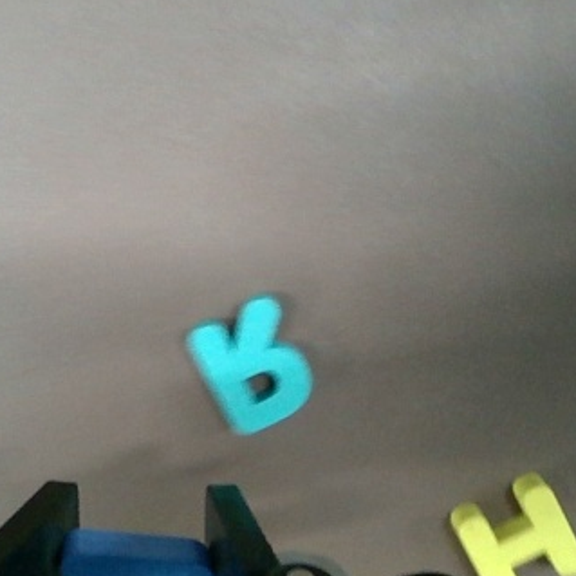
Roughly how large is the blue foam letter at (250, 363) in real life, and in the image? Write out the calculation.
True size ≈ 2.8 cm
Endpoints: (234, 330), (279, 419)
Size in the image = √((279 − 234)² + (419 − 330)²) = 100 px
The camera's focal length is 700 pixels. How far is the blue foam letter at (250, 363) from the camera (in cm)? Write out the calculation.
Distance = focal length × true size / size in the image = 700 × 2.8 / 100 = 19.6 cm
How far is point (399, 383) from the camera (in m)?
0.199
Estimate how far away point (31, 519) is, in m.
0.139
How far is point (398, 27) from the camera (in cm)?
18.1
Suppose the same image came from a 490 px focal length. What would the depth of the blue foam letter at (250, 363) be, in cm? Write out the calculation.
Distance = focal length × true size / size in the image = 490 × 2.8 / 100 = 13.7 cm
